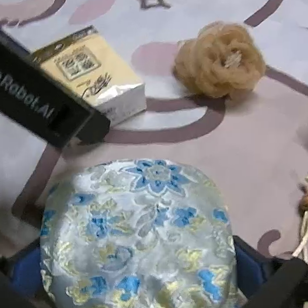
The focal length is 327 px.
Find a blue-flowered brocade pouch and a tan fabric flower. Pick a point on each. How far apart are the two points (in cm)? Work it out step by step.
Blue-flowered brocade pouch: pixel (139, 241), depth ~ 11.3 cm
Tan fabric flower: pixel (222, 62), depth ~ 19.3 cm
Gap in the image plane ~ 10.4 cm
Depth gap = 19.3 - 11.3 = 8.0 cm
Distance = sqrt(gap in the image plane**2 + depth gap**2) = sqrt(10.4**2 + 8.0**2) = 13.1 cm
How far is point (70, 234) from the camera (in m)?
0.115
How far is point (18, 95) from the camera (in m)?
0.096
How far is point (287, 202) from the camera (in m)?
0.171
